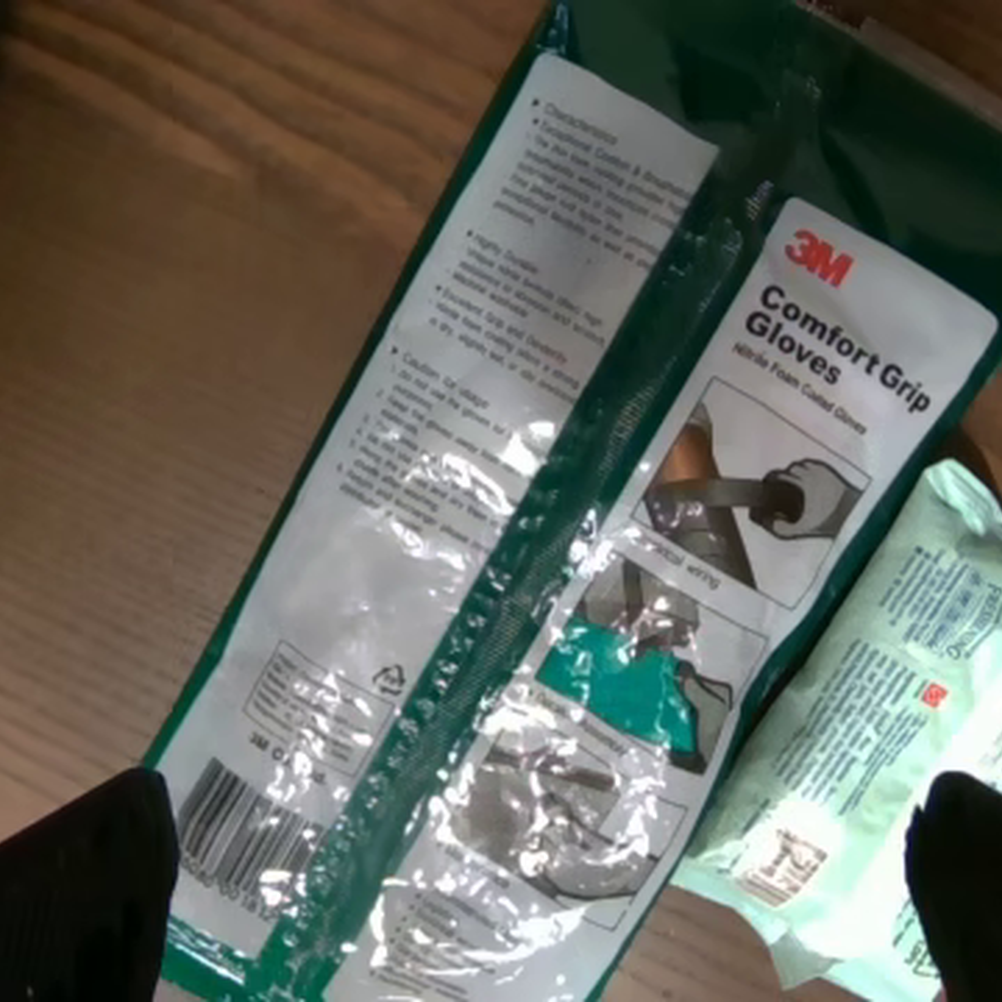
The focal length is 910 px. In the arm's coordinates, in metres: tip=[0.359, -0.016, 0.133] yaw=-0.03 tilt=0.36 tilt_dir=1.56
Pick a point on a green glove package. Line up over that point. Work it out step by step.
Green glove package: pixel (736, 260)
Where the gripper would land: (537, 588)
Gap right in the image ≈ 0.046 m
Gap up in the image ≈ 0.079 m
Image right, in the arm's axes = (cos(yaw), sin(yaw)) = (cos(-0.03), sin(-0.03)) = (1.000, -0.030)
Image up, in the arm's axes = (-sin(yaw), cos(yaw)) = (0.030, 1.000)
Move = gap right * image right + gap up * image up = 0.046 * (1.000, -0.030) + 0.079 * (0.030, 1.000) = (0.048, 0.078) m
Goal = tip + move = (0.359, -0.016) + (0.048, 0.078) = (0.407, 0.062) m
Distance to move = sqrt(0.048^2 + 0.078^2) = 0.092 m
Lined up to begin with (within 0.02 m)? 0.092 >= 0.02, so no
